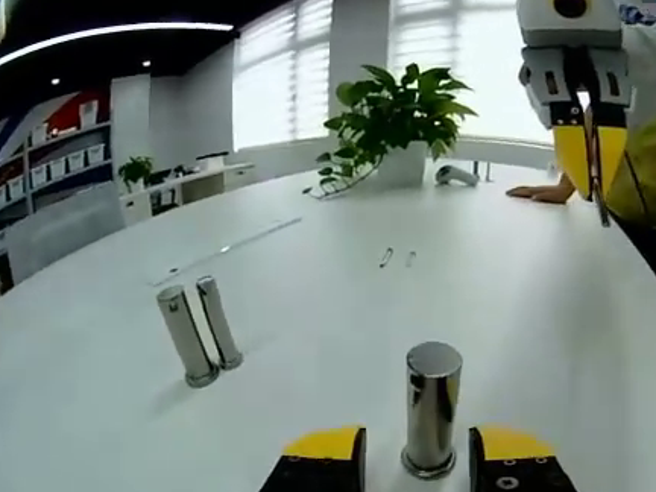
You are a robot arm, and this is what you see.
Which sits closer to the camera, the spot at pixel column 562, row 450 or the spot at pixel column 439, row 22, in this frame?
The spot at pixel column 562, row 450.
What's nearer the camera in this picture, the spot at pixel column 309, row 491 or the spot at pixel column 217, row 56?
The spot at pixel column 309, row 491.
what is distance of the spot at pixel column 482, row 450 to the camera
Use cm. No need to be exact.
Around 7 centimeters.
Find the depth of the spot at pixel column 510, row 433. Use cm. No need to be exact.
Around 8 centimeters.
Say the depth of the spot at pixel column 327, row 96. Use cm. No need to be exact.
Around 301 centimeters.
